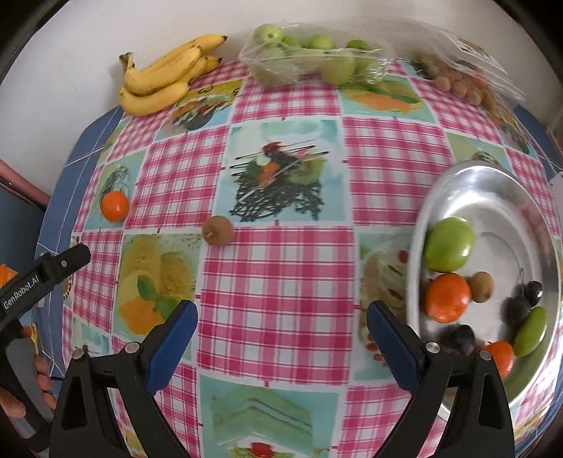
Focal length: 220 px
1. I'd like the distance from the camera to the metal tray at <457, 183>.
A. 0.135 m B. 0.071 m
A. 0.135 m
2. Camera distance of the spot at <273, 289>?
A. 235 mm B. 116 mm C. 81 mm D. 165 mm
D. 165 mm
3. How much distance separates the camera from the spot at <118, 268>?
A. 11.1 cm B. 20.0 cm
B. 20.0 cm
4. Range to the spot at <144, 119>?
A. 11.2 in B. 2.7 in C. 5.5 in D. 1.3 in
A. 11.2 in
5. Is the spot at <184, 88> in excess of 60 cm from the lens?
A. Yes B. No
B. No
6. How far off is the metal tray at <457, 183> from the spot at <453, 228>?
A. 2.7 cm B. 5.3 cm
B. 5.3 cm
